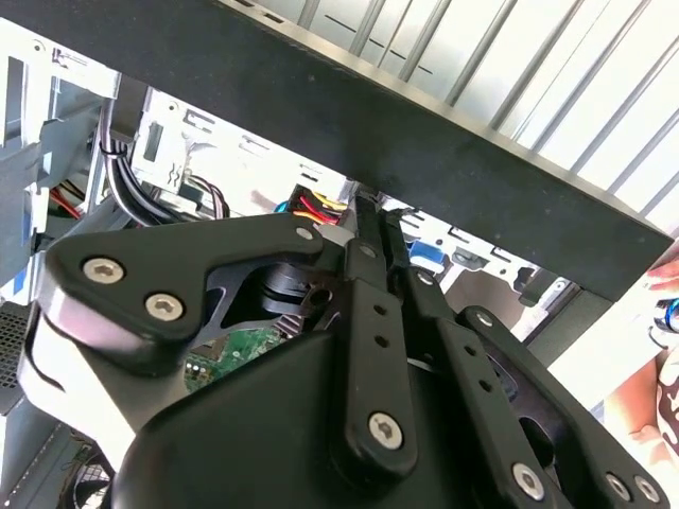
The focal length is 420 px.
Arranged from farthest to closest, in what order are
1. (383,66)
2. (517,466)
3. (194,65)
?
(383,66) > (194,65) > (517,466)

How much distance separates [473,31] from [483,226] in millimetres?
186

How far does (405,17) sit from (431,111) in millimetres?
173

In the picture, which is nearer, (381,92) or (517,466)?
(517,466)

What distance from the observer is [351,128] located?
153mm

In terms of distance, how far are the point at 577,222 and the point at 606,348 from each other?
0.343 meters

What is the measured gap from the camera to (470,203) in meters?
0.167

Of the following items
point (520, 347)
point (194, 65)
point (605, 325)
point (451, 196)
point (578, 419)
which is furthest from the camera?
point (605, 325)

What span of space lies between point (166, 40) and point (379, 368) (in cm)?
12.9

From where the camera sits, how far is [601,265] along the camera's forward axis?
0.180m

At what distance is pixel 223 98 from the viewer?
0.487 feet

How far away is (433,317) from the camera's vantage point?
10.7 centimetres

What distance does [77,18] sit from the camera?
0.136 m

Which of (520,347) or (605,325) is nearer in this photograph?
(520,347)

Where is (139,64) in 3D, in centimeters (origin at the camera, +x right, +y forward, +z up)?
(-6.8, 14.3, 6.5)

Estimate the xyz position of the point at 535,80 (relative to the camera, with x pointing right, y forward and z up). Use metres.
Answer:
(0.144, 0.304, 0.126)

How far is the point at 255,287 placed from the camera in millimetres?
111

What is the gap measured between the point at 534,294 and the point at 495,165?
0.070 meters

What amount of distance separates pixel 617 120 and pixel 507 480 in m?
0.347

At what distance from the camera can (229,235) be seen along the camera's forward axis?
98mm

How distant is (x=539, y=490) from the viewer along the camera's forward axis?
6.3 cm

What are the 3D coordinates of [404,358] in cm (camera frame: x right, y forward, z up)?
(1.3, 8.2, -2.1)

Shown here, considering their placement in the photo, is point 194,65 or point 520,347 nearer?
point 520,347
